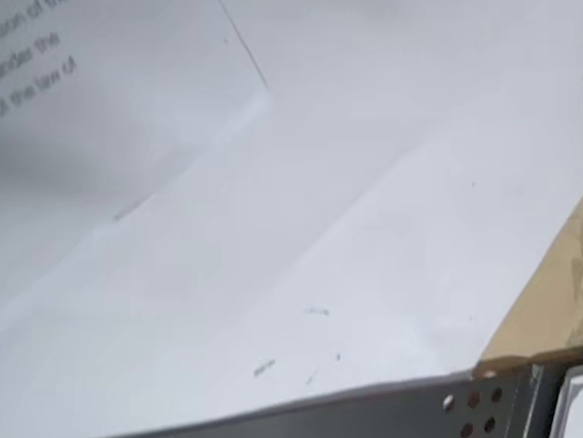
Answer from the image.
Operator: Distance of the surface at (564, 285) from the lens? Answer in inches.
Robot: 9.7 inches
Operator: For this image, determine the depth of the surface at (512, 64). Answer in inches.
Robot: 7.8 inches
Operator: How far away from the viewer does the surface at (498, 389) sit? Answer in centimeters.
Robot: 23.8 centimeters
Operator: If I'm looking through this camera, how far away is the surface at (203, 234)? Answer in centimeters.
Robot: 16.2 centimeters
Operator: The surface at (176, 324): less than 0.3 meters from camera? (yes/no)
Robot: yes
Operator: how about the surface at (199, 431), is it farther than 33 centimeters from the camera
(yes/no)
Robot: no
